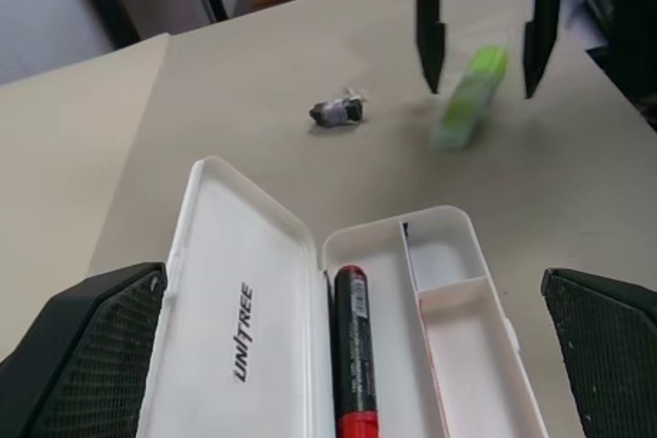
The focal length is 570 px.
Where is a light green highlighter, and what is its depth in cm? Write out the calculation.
Location: (470, 102)
Opposite edges: (456, 90), (489, 107)
Size in the image = sqrt((489 - 456)^2 + (107 - 90)^2) = 37 px
Physical size: about 2.7 cm
Distance from the camera = focal length * physical size / size in the image = 570 * 2.7 / 37 = 41.6 cm
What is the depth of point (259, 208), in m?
0.31
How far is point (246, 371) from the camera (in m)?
0.23
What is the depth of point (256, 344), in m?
0.24
